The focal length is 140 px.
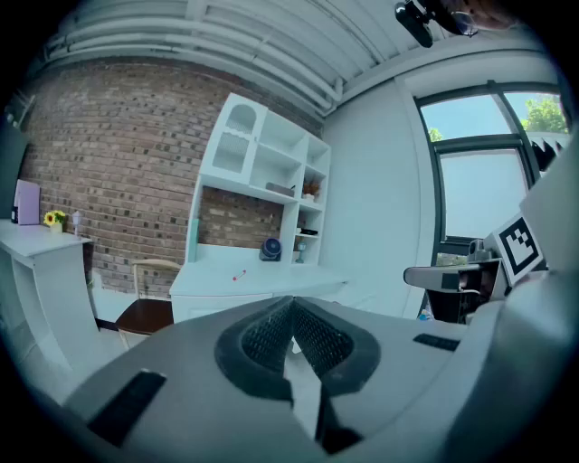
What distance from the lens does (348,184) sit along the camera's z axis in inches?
46.48

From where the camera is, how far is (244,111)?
0.757 metres

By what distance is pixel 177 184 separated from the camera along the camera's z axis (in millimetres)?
815

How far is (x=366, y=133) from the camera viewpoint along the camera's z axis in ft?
3.447

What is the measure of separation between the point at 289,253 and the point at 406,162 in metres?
1.133

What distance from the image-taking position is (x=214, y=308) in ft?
1.372

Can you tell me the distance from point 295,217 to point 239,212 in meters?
0.471

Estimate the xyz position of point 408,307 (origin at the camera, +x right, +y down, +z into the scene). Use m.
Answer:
(0.758, 0.511, 0.646)

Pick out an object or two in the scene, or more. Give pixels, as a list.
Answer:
- big window (488,172)

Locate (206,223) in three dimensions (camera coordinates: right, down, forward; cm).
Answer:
(-65.0, -4.1, 95.5)

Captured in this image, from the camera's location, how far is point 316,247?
1.188m

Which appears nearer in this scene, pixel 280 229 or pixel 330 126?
pixel 280 229

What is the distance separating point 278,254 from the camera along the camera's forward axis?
44.92 inches

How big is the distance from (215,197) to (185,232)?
0.359 metres

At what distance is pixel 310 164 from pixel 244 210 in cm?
86.1

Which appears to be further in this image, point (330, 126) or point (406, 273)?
point (330, 126)

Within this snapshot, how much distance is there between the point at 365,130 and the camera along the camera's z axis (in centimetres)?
107.0

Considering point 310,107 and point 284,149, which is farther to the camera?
point 310,107
